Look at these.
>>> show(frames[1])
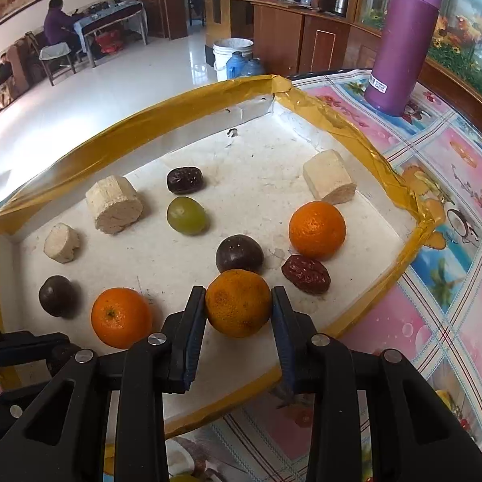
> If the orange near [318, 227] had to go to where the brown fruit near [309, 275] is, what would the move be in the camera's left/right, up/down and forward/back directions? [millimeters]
left by 4 millimetres, then down by 27 millimetres, then forward by 1 millimetre
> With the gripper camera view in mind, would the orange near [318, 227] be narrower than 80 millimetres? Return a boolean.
true
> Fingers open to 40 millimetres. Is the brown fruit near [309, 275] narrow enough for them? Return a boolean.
true
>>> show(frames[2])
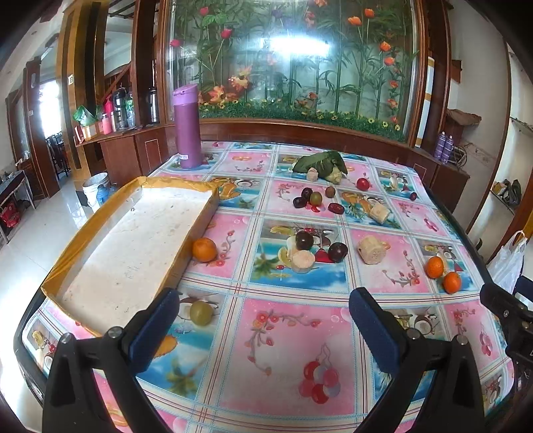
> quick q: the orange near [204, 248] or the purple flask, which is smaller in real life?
the orange
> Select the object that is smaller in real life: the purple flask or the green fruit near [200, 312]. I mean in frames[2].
the green fruit
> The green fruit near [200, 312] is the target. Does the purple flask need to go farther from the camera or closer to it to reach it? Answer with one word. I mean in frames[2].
closer
